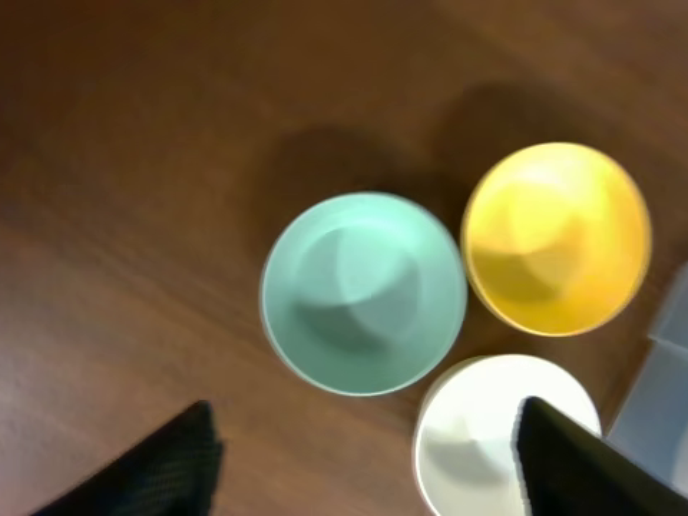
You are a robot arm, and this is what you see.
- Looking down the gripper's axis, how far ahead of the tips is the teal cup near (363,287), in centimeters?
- 20.8 cm
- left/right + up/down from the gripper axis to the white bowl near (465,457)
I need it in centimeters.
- 6.5 cm to the right, then 19.8 cm down
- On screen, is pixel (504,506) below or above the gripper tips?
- below
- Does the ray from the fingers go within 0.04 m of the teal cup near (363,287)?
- no
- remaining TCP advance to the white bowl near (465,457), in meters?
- 0.162 m
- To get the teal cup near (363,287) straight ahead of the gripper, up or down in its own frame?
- down
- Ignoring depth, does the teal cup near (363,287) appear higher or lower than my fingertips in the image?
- higher
